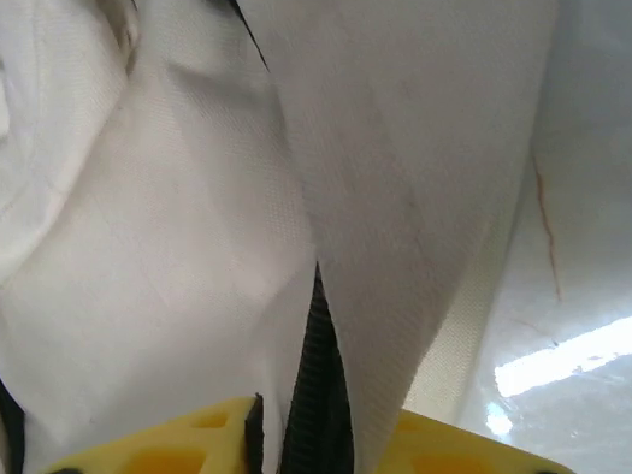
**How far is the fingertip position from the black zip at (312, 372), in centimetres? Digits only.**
2.0

